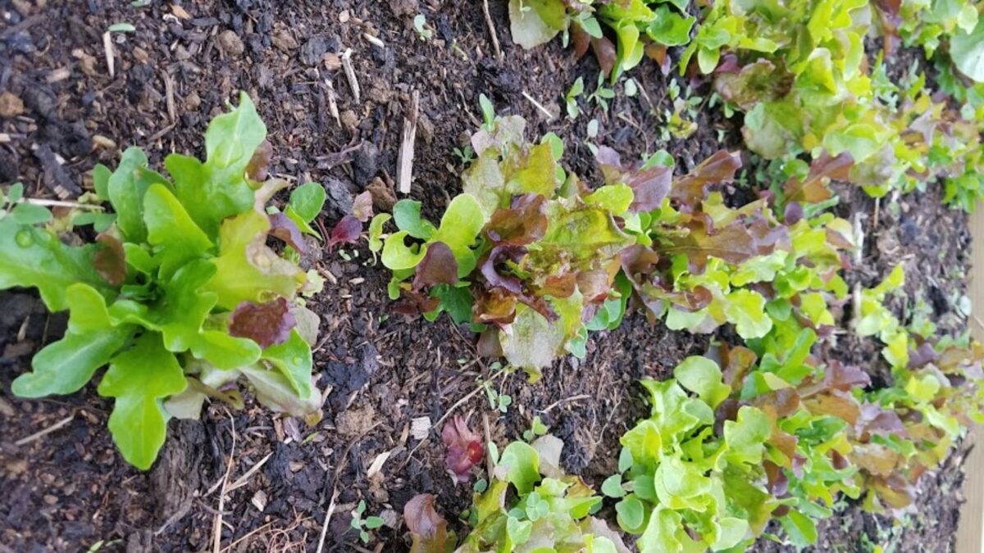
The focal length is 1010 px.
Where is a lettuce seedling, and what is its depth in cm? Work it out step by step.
Pixel: (171, 288)
Edge pixels: (47, 395), (269, 152)
Span in pixels = sqrt((269 - 47)**2 + (395 - 152)**2) = 329 px
Real span ~ 13.4 cm
Depth = focal length * real span / span in pixels = 1010 * 13.4 / 329 = 41.1 cm
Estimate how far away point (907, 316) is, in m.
0.802
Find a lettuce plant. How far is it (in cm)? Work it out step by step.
Pixel: (512, 248)
Edge pixels: (385, 265), (644, 206)
Span in pixels = sqrt((644 - 385)**2 + (265 - 206)**2) = 266 px
Real span ~ 13.3 cm
Depth = focal length * real span / span in pixels = 1010 * 13.3 / 266 = 50.5 cm
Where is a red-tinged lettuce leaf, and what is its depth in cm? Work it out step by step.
Pixel: (712, 244)
Edge pixels: (658, 248), (758, 243)
Span in pixels = sqrt((758 - 658)**2 + (248 - 243)**2) = 100 px
Real span ~ 5.9 cm
Depth = focal length * real span / span in pixels = 1010 * 5.9 / 100 = 59.6 cm
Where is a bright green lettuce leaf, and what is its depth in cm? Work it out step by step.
Pixel: (141, 397)
Edge pixels: (134, 465), (148, 332)
Span in pixels = sqrt((148 - 134)**2 + (465 - 332)**2) = 134 px
Real span ~ 5.4 cm
Depth = focal length * real span / span in pixels = 1010 * 5.4 / 134 = 40.7 cm
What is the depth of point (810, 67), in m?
0.656
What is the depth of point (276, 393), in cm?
43.0
